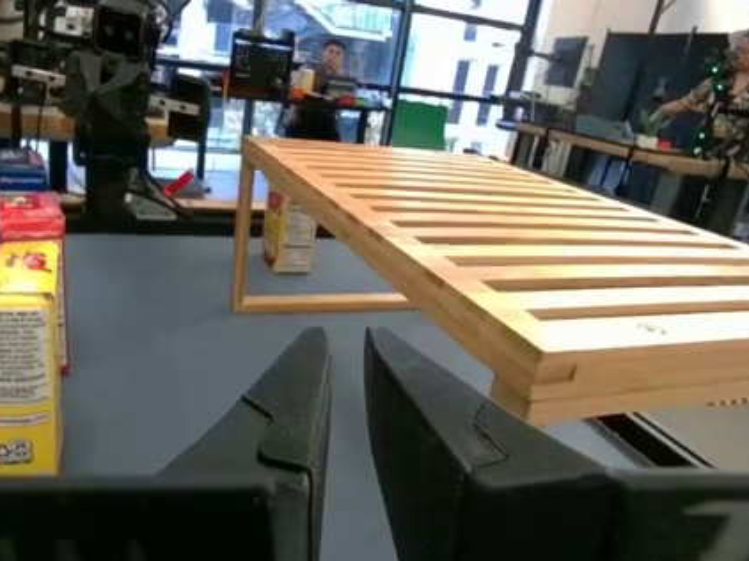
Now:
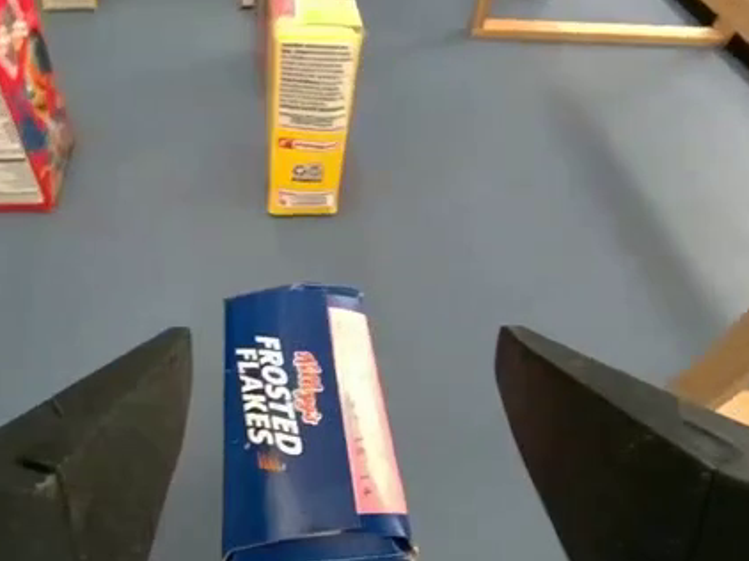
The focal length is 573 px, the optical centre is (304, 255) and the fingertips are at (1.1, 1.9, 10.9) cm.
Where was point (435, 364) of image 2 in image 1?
out of view
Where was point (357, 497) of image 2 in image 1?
out of view
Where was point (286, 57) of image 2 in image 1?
out of view
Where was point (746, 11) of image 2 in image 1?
[384, 261]
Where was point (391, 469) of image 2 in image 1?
out of view
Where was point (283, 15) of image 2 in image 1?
out of view
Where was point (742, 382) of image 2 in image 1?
out of view
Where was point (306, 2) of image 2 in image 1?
out of view
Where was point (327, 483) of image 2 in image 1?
out of view
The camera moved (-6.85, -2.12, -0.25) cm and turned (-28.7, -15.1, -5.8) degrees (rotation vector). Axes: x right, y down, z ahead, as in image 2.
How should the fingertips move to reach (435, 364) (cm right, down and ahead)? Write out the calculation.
Same point in image 1: out of view, so can't triangulate
Estimated depth ≈ 30.4 cm
Right of the camera = (x - centre x) · depth / focal length = (435 - 304) · 30.4 / 573 = 7.0 cm
Down from the camera = (y - centre y) · depth / focal length = (364 - 255) · 30.4 / 573 = 5.8 cm
From the fingertips = (right, down, depth) - fingertips = (7.0, 5.8, 30.4) - (1.1, 1.9, 10.9) = (5.9, 3.9, 19.5) cm
Between the fingers? no
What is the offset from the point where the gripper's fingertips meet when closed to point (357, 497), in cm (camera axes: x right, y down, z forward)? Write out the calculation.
Same point in image 1: out of view, so can't triangulate
Estimated depth ≈ 12.1 cm
Right of the camera = (x - centre x) · depth / focal length = (357 - 304) · 12.1 / 573 = 1.1 cm
Down from the camera = (y - centre y) · depth / focal length = (497 - 255) · 12.1 / 573 = 5.1 cm
From the fingertips = (right, down, depth) - fingertips = (1.1, 5.1, 12.1) - (1.1, 1.9, 10.9) = (0.0, 3.2, 1.2) cm
Between the fingers? no
